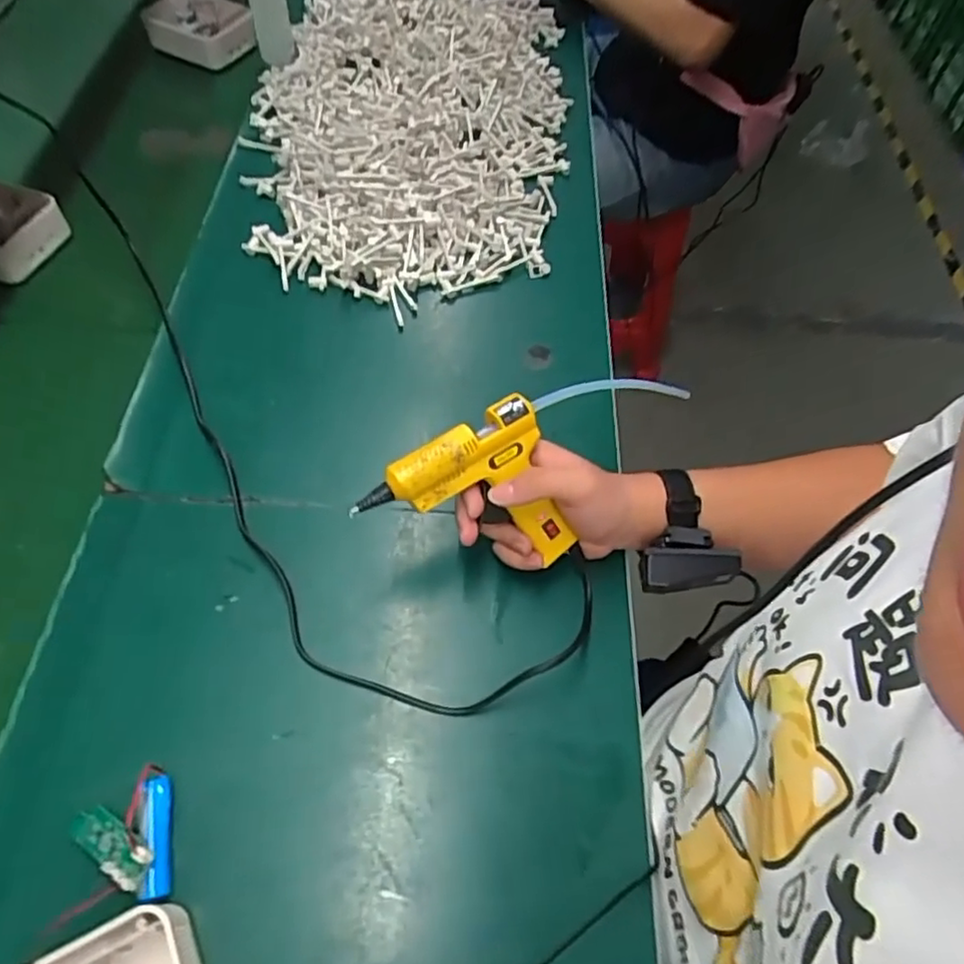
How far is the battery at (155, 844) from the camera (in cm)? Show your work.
Endpoints: (158, 773), (155, 902)
Actual span ≈ 8.0 cm
Apparent span = √((158 − 155)² + (902 − 773)²) = 129 px
Focal length ≈ 660 px
Depth = focal length × actual span ÷ apparent span = 660 × 8.0 ÷ 129 = 40.9 cm
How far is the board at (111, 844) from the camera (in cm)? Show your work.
Endpoints: (79, 815), (144, 878)
Actual span ≈ 5.6 cm
Apparent span = √((144 − 79)² + (878 − 815)²) = 91 px
Depth = focal length × actual span ÷ apparent span = 660 × 5.6 ÷ 91 = 40.6 cm
